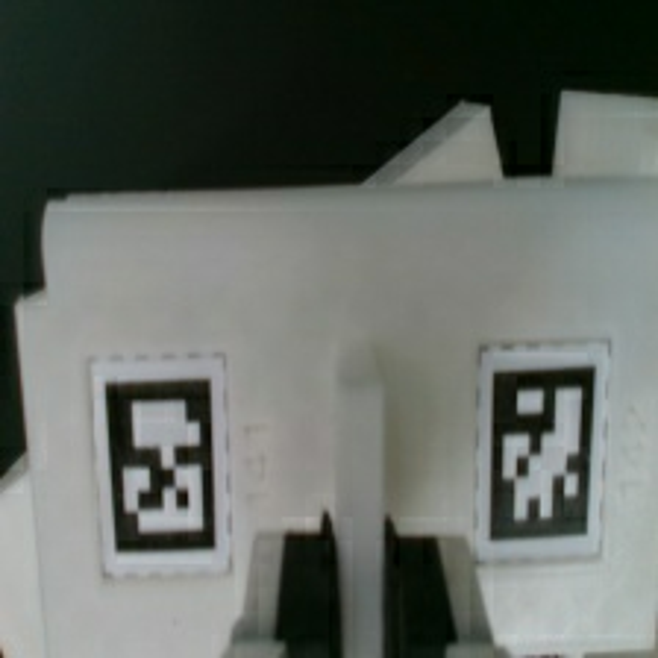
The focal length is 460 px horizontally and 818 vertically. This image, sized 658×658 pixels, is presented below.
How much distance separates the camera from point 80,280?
8.5cm

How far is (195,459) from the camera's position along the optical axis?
89 millimetres

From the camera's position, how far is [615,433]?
0.291ft

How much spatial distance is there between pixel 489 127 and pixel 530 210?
0.04 meters

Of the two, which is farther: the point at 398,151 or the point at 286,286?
the point at 398,151

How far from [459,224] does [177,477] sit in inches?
2.33

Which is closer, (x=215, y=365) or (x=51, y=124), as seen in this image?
(x=215, y=365)

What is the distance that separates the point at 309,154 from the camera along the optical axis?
6.03 inches

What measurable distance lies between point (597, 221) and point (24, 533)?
165 millimetres

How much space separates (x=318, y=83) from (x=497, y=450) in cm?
9.1

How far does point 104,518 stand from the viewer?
90 mm

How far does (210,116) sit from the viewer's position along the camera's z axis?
6.04 inches

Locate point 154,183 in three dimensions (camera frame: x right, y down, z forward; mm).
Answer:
(-61, -27, 158)

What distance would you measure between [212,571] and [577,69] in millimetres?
133

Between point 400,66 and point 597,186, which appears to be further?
point 400,66

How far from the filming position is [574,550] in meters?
0.09

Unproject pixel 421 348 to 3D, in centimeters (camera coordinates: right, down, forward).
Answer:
(1.6, 0.3, 8.6)

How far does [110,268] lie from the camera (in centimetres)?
8.4

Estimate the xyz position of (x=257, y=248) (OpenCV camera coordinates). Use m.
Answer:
(-0.014, -0.008, 0.084)

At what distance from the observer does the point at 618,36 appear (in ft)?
0.47

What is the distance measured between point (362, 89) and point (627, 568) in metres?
0.10
